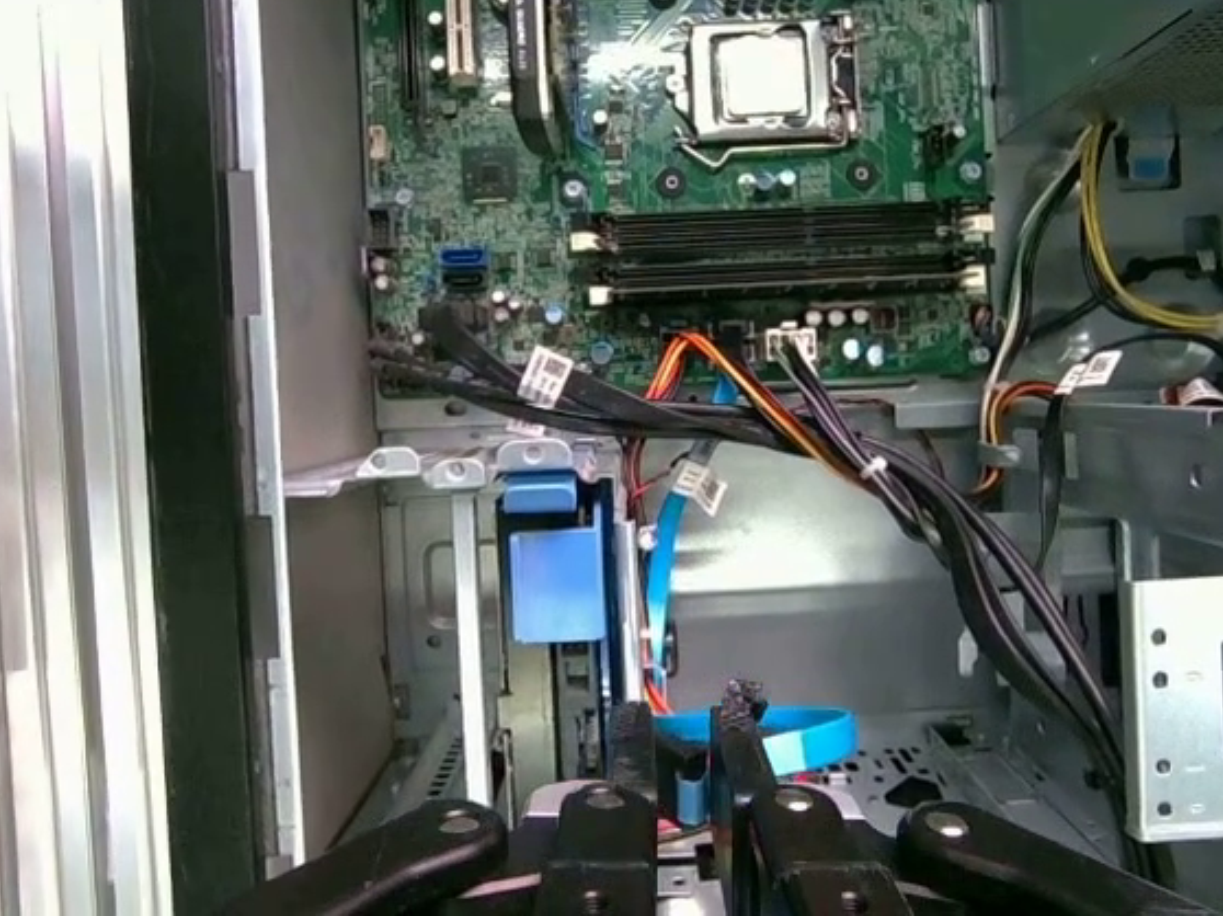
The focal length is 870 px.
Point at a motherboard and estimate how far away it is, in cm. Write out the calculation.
Location: (671, 95)
Opposite edges: (367, 126), (983, 126)
Span in pixels = 983 − 367 = 616 px
Physical span ≈ 24.3 cm
Depth = focal length × physical span / span in pixels = 870 × 24.3 / 616 = 34.3 cm
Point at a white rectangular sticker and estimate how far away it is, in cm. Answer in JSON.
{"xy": [546, 373], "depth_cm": 27.0}
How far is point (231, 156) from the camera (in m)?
0.19
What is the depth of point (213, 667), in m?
0.18
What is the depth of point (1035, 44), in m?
0.32
